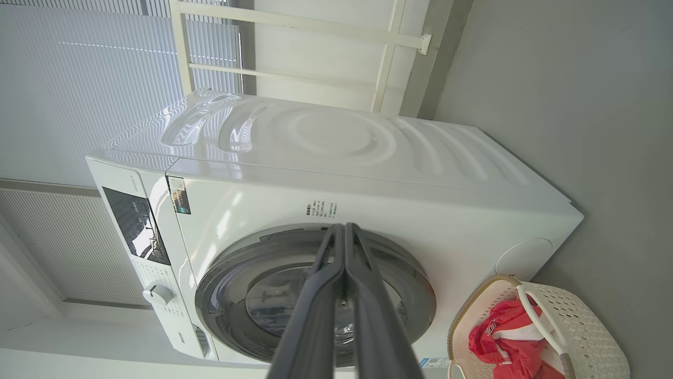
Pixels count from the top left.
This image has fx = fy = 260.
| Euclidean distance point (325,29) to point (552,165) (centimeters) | 100 |
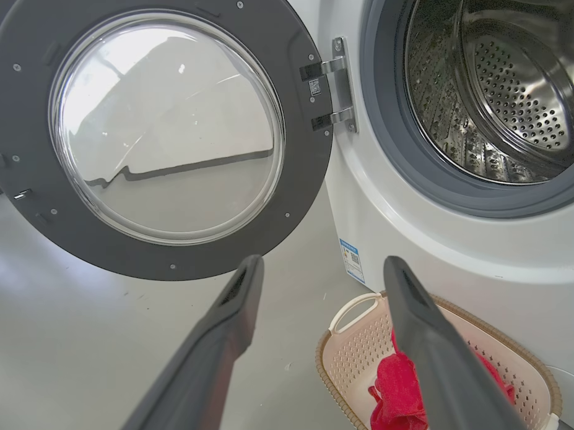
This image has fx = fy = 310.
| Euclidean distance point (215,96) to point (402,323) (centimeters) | 42 |
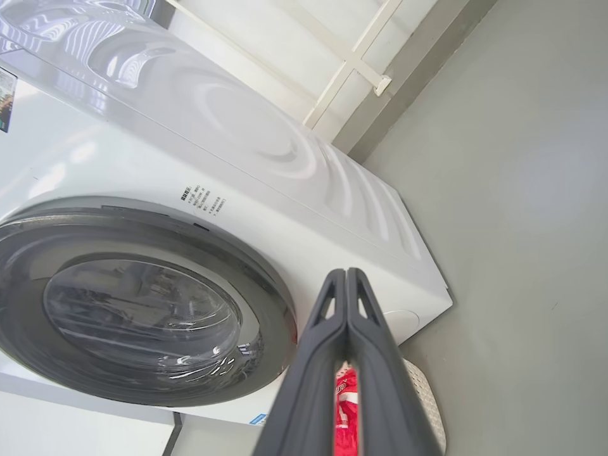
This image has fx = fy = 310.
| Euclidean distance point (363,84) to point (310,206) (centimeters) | 103 |
